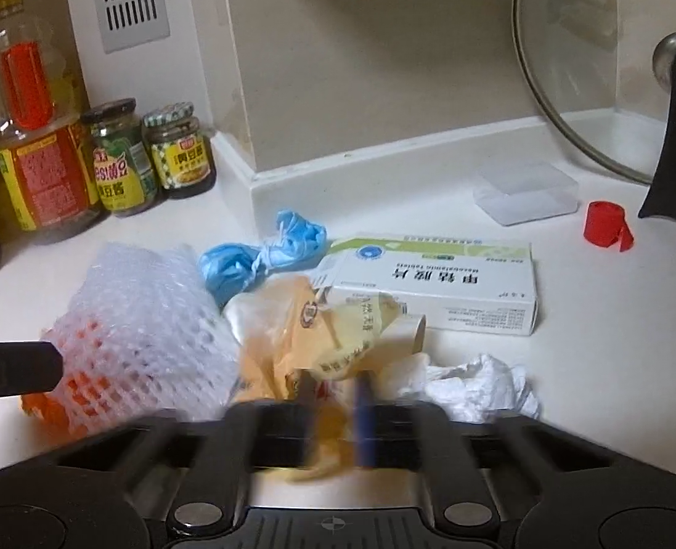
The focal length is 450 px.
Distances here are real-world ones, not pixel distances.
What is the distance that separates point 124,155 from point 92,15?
0.183m

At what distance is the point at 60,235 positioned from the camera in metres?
0.444

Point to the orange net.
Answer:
(46,406)

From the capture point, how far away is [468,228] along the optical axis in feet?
1.218

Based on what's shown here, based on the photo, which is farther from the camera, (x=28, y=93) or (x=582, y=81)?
(x=582, y=81)

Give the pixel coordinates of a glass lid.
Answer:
[668,35]

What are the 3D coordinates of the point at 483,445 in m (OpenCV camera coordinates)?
(0.028, 0.033, 0.082)

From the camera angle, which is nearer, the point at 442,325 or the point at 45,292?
the point at 442,325

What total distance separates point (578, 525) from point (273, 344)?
0.408 feet

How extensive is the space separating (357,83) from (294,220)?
0.129 m

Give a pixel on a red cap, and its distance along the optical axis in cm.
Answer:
(605, 224), 32.0 cm

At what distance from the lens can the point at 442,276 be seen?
27.2 cm

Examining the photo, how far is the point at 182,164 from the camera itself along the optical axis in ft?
1.565

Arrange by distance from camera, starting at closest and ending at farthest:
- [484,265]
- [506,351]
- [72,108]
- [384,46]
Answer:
[506,351] → [484,265] → [384,46] → [72,108]

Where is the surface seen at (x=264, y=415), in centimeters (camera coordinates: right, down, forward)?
(-1.5, 3.0, 9.4)

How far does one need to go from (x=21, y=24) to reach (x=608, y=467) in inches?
21.80

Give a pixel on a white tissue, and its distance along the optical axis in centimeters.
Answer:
(481, 378), 16.5 centimeters

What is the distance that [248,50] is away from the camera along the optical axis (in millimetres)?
310

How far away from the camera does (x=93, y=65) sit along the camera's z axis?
44.5 centimetres

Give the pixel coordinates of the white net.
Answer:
[148, 331]

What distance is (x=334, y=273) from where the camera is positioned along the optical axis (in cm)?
29.1

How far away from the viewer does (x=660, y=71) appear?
28.9cm

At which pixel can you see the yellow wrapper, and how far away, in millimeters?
[326, 331], 153 millimeters
